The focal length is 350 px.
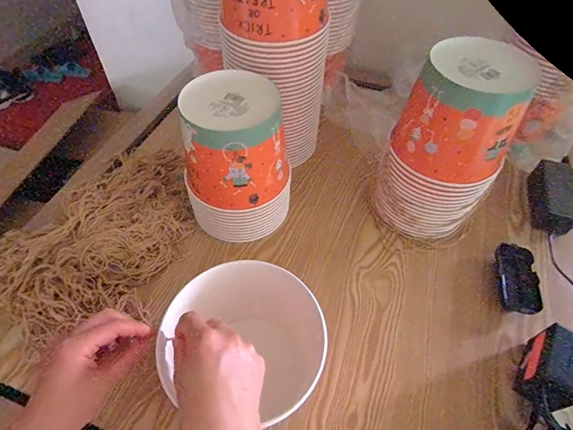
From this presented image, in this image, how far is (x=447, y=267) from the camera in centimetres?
54.9

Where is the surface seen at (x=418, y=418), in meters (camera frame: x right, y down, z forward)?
(0.159, 0.246, 0.427)

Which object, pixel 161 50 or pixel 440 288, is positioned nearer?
pixel 440 288

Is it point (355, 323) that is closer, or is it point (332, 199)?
point (355, 323)

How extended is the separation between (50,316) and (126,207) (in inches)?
6.97

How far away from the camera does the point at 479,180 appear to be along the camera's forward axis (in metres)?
0.492

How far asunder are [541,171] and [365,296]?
1.384 ft

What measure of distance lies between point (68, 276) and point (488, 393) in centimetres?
56.8

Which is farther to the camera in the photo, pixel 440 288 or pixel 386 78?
pixel 386 78

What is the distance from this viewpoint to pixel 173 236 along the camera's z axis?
21.64 inches

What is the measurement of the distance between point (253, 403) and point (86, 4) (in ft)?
3.968

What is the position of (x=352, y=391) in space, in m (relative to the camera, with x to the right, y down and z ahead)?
(0.082, 0.219, 0.441)

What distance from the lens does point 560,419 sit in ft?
1.391

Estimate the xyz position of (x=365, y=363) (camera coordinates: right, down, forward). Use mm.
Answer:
(104, 194, 462)

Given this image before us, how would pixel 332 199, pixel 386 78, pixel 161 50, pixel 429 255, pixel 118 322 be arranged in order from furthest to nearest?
pixel 161 50, pixel 386 78, pixel 332 199, pixel 429 255, pixel 118 322

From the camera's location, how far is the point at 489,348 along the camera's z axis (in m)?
0.476

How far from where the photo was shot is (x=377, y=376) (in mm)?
453

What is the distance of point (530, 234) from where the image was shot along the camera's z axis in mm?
596

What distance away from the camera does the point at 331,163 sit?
0.673m

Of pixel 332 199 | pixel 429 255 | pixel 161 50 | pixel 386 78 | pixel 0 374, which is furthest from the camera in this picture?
pixel 161 50

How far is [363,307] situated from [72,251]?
41.9cm

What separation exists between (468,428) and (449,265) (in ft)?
0.732

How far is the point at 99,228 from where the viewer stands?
1.683 ft
